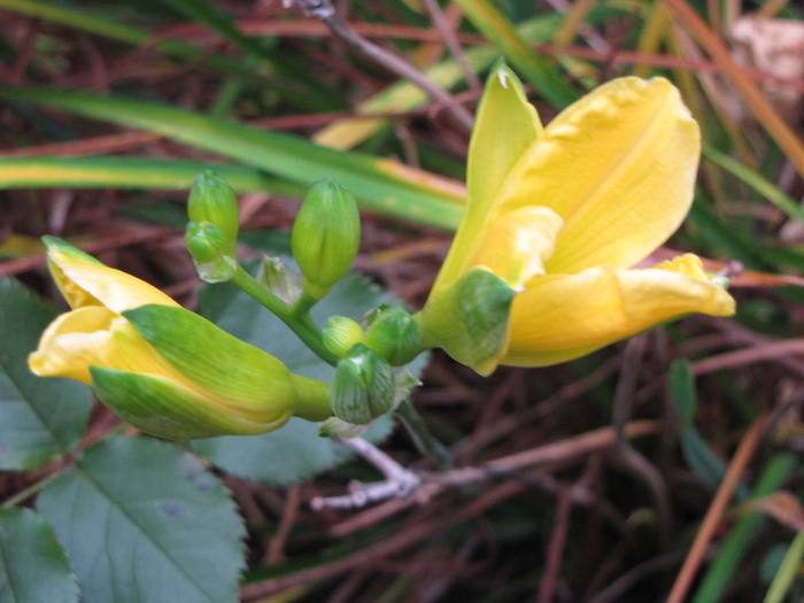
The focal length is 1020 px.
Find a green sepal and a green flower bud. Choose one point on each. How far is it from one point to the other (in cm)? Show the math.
Green sepal: pixel (175, 408), depth ≈ 18.8 cm
Green flower bud: pixel (164, 358), depth ≈ 18.9 cm
Gap across the image ≈ 0.9 cm
Depth gap = 18.9 - 18.8 = 0.1 cm
Straight-line distance = √(gap across the image² + depth gap²) = √(0.9² + 0.1²) = 0.9 cm
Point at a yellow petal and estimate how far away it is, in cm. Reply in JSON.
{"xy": [604, 309], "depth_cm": 19.4}
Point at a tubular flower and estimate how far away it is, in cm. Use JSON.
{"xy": [578, 218], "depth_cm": 21.4}
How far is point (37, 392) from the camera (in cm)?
26.2
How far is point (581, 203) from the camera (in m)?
0.214
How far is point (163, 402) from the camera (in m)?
0.187
